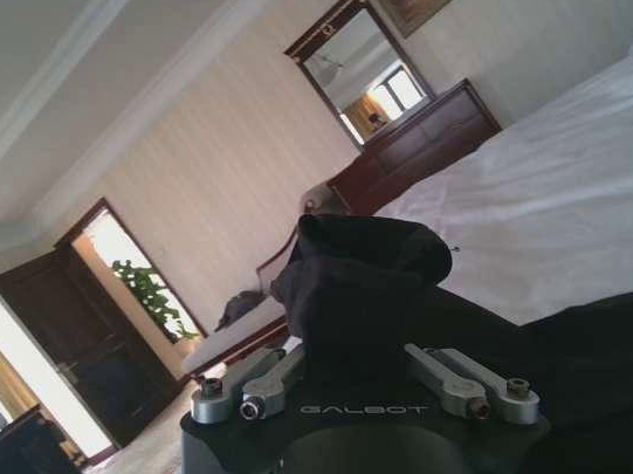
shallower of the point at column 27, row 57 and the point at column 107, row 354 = The point at column 27, row 57.
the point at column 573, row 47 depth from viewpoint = 2.99 metres.
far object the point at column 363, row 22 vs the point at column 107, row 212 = The point at column 107, row 212.
